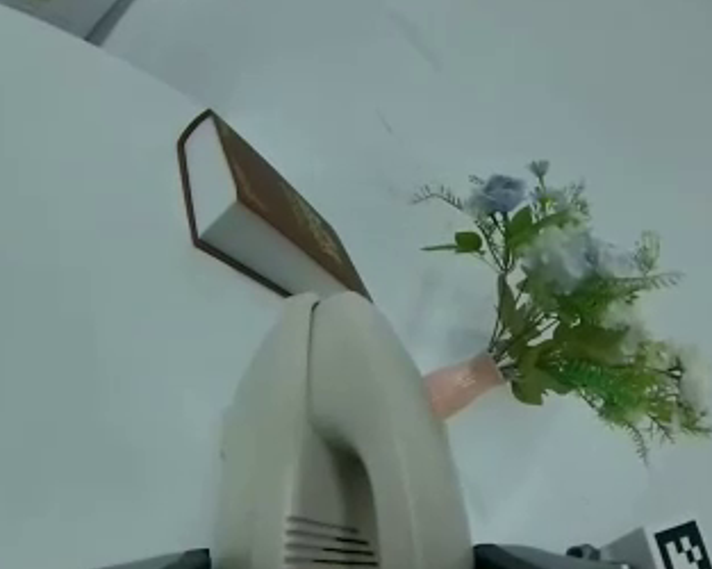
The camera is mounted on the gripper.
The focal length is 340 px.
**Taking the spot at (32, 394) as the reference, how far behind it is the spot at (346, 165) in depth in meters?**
0.431 m

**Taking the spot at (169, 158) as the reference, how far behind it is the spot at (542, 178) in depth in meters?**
0.065 m

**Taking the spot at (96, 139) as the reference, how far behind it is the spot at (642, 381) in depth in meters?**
0.054 m

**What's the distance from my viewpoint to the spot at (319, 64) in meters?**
0.511 m

